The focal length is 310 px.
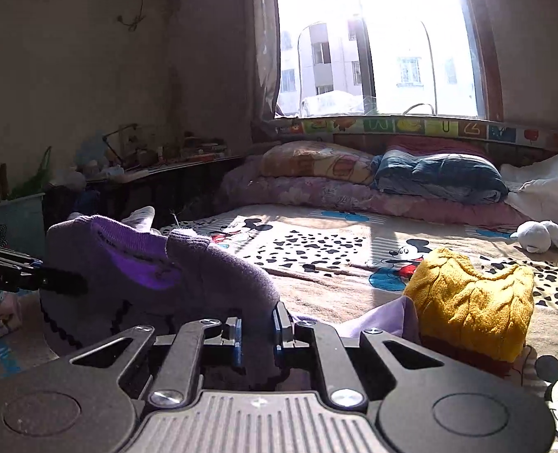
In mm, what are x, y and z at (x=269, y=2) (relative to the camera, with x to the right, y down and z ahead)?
(-30, -1437, 1593)

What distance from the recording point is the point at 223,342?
0.09 metres

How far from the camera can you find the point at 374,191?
3.979 feet

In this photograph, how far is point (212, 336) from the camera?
96 millimetres

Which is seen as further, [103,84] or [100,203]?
[103,84]

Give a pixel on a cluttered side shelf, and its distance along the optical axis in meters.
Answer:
(162, 156), 1.948 meters

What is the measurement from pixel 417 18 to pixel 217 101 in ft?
4.77

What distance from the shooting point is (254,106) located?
5.729 ft

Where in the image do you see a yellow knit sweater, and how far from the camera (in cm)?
(474, 300), 34.4 cm

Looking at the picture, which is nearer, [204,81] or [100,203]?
[100,203]

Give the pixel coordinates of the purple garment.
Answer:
(177,275)

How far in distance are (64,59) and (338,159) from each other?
179.0cm

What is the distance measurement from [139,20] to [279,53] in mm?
1206

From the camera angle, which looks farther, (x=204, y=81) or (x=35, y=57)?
(x=204, y=81)

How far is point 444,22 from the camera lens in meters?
1.27

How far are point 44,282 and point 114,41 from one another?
7.384 ft

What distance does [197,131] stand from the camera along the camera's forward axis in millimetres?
2190

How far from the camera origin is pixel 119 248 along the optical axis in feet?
0.65

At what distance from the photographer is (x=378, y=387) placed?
0.220 ft

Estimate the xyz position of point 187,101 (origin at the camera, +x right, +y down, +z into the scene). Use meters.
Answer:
(-0.692, -0.969, 2.165)
